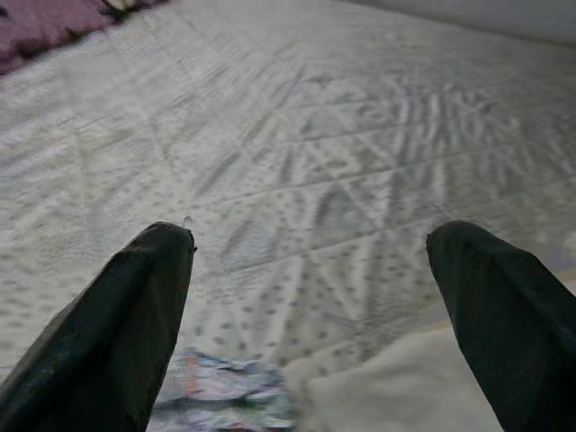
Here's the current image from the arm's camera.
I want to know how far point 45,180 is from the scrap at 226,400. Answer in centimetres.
33.2 centimetres.
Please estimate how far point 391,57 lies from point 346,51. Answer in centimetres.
10.3 centimetres.
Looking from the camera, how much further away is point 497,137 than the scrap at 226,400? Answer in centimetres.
36.1 centimetres.
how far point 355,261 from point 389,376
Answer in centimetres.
15.1 centimetres.
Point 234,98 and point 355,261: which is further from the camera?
Point 234,98.
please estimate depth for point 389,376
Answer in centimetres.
23.3 centimetres.
